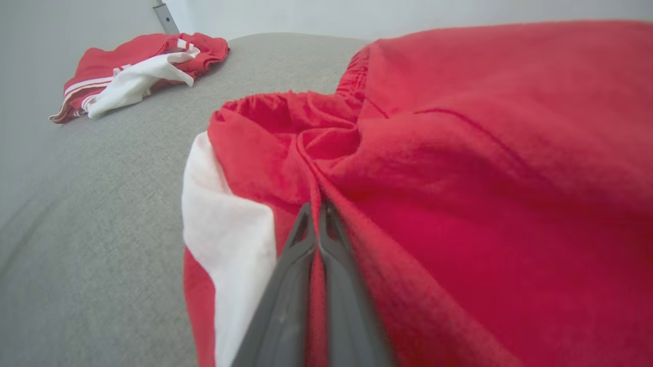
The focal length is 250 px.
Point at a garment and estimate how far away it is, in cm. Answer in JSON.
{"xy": [119, 74], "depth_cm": 25.0}
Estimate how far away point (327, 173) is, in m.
0.105
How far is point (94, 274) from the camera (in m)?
0.127
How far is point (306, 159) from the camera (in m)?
0.112
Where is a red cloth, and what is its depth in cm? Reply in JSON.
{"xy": [89, 82], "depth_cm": 27.6}
